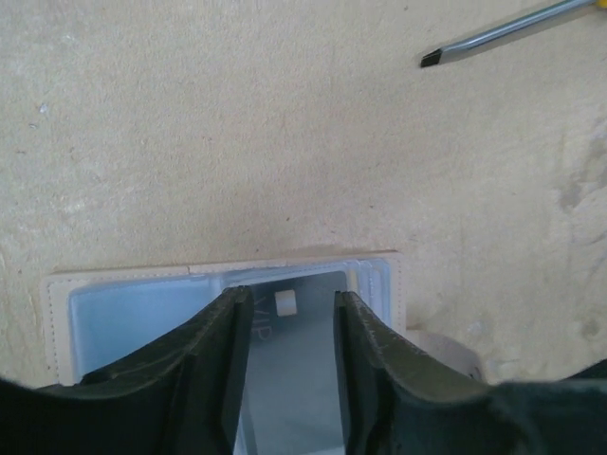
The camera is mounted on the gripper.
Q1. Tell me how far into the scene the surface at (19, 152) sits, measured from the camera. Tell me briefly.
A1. From the lens, the surface at (19, 152) is about 0.160 m away.

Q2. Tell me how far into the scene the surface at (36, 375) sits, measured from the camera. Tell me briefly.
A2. From the lens, the surface at (36, 375) is about 0.173 m away.

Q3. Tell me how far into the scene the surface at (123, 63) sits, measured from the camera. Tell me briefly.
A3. From the lens, the surface at (123, 63) is about 0.163 m away.

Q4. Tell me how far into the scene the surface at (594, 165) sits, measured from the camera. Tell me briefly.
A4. From the lens, the surface at (594, 165) is about 0.215 m away.

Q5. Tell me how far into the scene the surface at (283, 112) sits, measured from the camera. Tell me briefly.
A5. From the lens, the surface at (283, 112) is about 0.178 m away.

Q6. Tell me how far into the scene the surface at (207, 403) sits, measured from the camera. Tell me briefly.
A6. From the lens, the surface at (207, 403) is about 0.087 m away.

